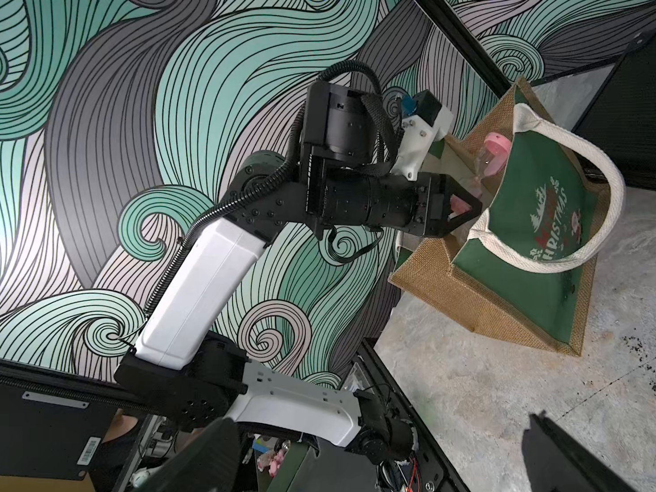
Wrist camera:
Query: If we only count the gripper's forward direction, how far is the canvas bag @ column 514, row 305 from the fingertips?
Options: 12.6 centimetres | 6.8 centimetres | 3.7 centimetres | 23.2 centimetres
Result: 23.2 centimetres
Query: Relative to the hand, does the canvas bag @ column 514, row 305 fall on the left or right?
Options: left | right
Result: right
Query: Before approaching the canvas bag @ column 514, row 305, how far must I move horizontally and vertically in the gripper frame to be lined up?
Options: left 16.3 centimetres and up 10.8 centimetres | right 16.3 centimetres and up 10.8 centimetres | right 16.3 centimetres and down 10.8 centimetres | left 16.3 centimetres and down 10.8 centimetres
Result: right 16.3 centimetres and down 10.8 centimetres
